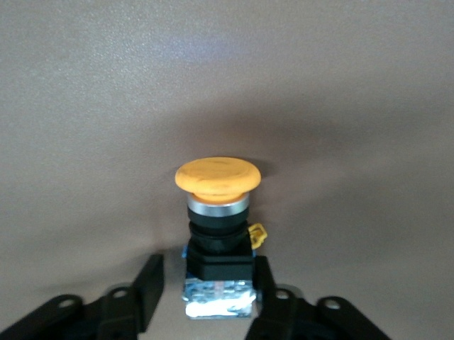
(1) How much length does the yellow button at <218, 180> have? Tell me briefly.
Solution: Lengthwise, the yellow button at <218, 180> comes in at around 3.7 centimetres.
